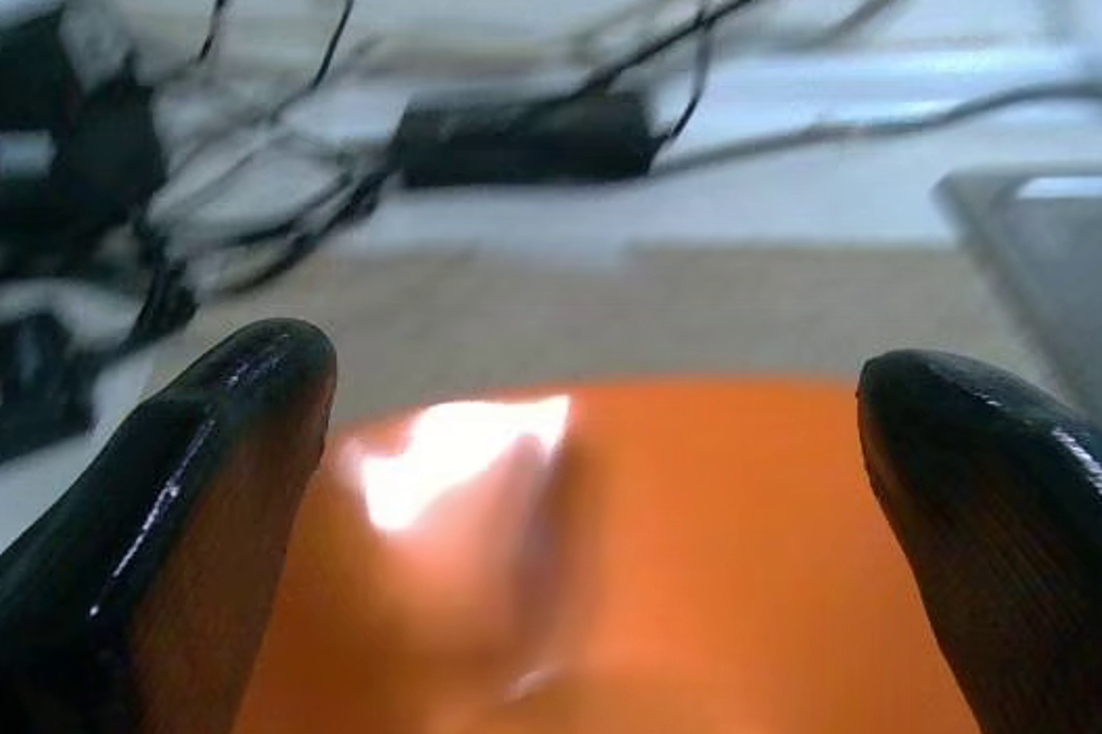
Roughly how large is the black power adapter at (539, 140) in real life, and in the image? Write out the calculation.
True size: about 13.9 cm
Opposite edges: (391, 149), (654, 134)
Apparent size = sqrt((654 - 391)^2 + (149 - 134)^2) = 263 px
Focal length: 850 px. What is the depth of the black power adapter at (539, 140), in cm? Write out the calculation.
Distance from the camera = focal length * true size / apparent size = 850 * 13.9 / 263 = 44.9 cm
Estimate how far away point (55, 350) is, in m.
0.33
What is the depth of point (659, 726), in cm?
18.5
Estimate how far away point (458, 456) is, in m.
0.20
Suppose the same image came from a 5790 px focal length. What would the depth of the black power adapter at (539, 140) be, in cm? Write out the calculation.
Distance from the camera = focal length * true size / apparent size = 5790 * 13.9 / 263 = 306.0 cm
